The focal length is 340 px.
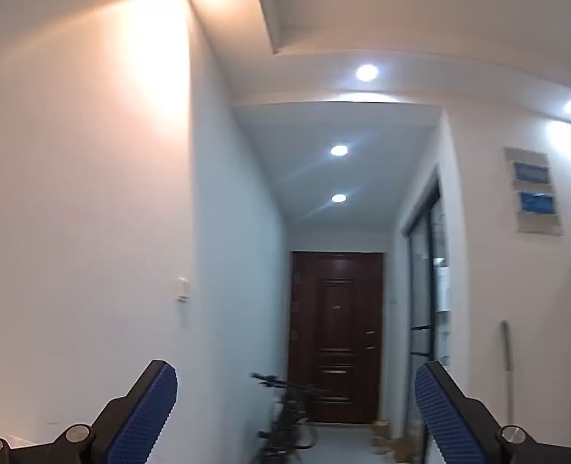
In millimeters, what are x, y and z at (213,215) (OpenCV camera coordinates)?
(-376, -89, 1746)

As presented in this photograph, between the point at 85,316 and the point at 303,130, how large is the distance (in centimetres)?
190.3

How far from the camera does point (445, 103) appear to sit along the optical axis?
5.732 feet

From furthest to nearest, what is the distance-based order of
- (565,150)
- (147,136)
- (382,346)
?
(382,346) > (565,150) > (147,136)

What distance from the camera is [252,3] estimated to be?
1.29 m

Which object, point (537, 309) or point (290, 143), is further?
point (290, 143)

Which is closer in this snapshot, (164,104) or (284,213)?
(164,104)

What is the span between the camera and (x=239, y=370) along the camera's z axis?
2128 mm

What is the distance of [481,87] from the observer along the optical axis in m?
1.61

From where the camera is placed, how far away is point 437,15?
4.430ft

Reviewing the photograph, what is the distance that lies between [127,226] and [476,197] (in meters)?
1.59

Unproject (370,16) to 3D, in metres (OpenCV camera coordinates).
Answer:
(0.419, -1.128, 1.454)

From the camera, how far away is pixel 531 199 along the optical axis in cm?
147.9

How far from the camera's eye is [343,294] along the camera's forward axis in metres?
4.17

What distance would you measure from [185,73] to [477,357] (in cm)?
182.2

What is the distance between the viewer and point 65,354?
2.174 feet

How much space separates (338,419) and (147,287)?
3.50 meters

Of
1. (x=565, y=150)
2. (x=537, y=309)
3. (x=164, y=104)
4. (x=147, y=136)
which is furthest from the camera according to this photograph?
(x=565, y=150)

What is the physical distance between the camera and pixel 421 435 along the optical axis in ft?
7.04

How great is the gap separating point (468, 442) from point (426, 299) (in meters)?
2.73

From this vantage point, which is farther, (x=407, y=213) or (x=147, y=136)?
(x=407, y=213)

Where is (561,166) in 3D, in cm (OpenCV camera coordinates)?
(165.4, -46.0, 151.3)

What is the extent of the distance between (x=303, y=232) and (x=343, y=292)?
0.94 m
